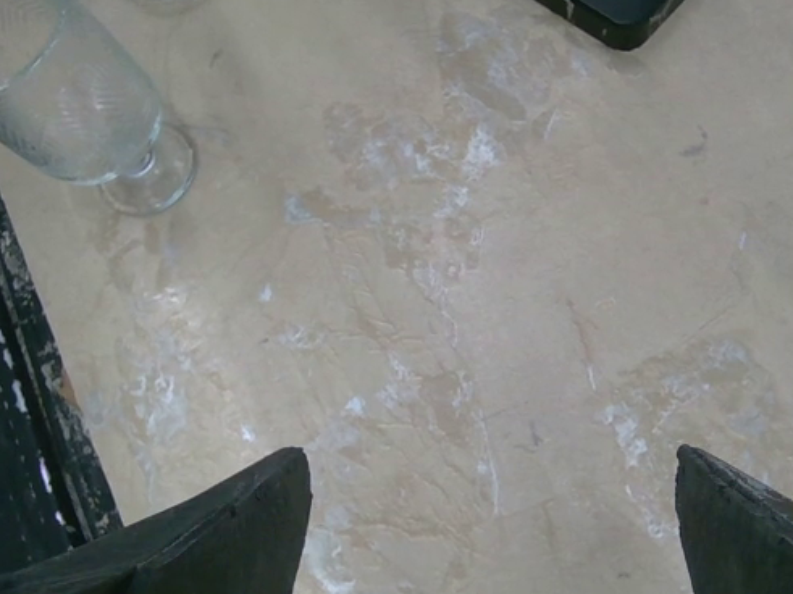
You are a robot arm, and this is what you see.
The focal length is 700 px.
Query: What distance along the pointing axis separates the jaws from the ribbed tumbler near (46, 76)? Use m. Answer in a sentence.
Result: Looking down the gripper's axis, the fingertips are behind the ribbed tumbler near (46, 76) by 0.179 m.
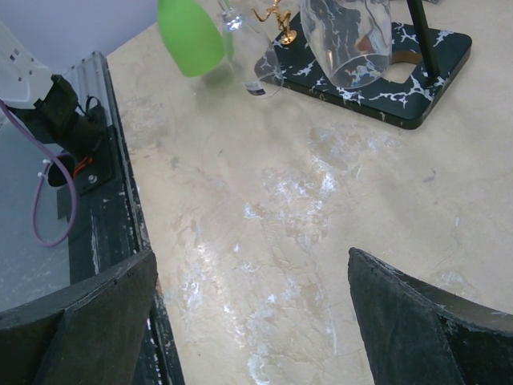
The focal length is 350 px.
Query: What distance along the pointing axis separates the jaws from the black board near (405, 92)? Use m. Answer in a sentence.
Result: Looking down the gripper's axis, the fingertips are behind the black board near (405, 92) by 0.287 m.
